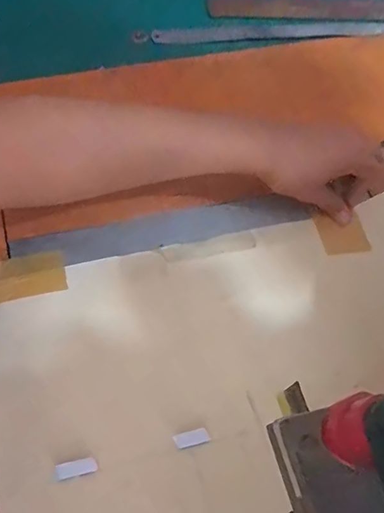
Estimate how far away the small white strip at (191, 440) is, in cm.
38.0
